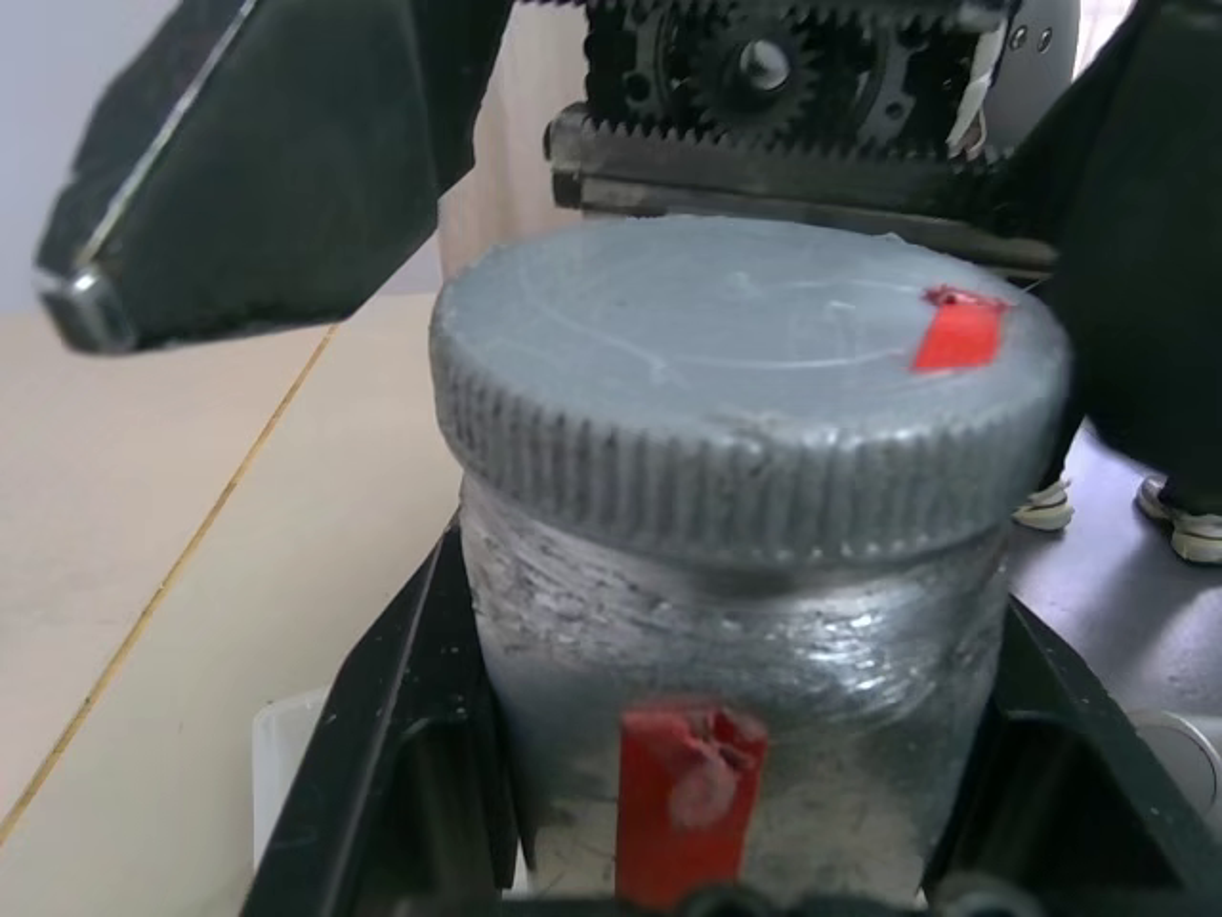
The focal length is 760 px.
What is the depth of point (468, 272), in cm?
6.4
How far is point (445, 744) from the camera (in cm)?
6.0
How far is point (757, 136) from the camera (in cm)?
9.1
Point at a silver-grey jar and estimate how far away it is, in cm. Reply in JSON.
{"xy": [646, 549], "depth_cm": 5.1}
